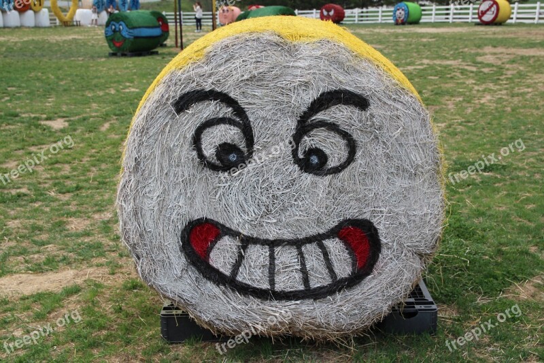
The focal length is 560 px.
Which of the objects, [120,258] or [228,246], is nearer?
[228,246]

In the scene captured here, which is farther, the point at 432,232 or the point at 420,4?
the point at 420,4

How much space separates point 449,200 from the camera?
632 centimetres

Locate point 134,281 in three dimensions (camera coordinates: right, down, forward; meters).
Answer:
(-1.16, 0.85, 4.71)

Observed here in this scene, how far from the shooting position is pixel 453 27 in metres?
29.6

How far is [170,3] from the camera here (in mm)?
50938

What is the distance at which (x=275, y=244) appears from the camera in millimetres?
3570

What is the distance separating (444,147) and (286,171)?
537 cm

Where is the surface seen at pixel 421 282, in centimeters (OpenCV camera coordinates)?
(113, 76, 418)

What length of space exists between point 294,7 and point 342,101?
4349 centimetres

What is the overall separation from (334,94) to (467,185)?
12.7 feet

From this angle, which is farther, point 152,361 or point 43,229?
point 43,229

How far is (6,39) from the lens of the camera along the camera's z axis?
24641 mm

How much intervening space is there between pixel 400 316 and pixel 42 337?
2541mm

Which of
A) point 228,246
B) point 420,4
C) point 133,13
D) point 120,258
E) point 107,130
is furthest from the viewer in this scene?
point 420,4

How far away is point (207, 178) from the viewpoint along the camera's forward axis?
3.54 meters

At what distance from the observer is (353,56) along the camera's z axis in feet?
11.4

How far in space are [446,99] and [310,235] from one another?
8.77 metres

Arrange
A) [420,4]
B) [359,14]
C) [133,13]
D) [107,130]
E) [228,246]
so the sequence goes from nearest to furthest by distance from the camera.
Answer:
1. [228,246]
2. [107,130]
3. [133,13]
4. [359,14]
5. [420,4]

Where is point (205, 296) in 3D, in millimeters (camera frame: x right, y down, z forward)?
(-432, 749, 3629)

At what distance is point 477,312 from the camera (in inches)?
164

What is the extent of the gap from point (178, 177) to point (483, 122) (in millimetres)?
7494

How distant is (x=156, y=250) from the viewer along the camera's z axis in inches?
143
